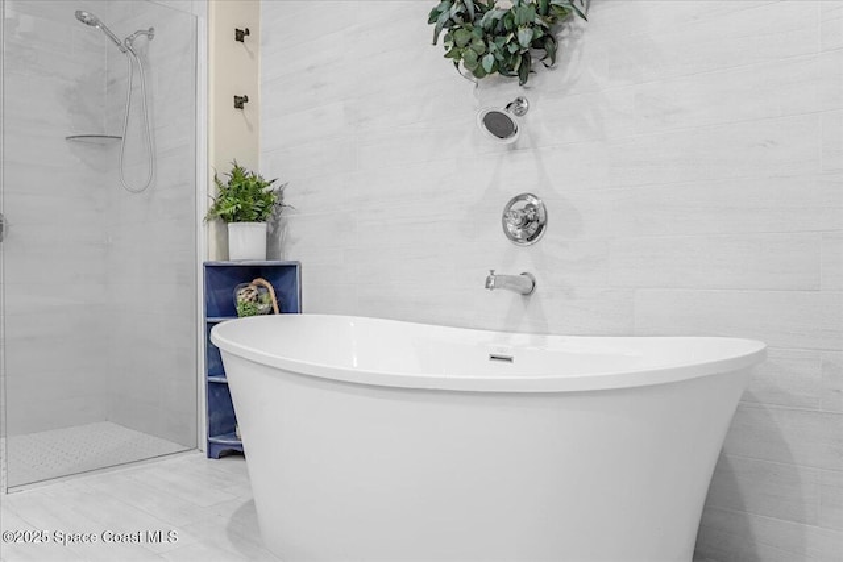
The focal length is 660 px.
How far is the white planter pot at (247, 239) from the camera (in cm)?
295.3
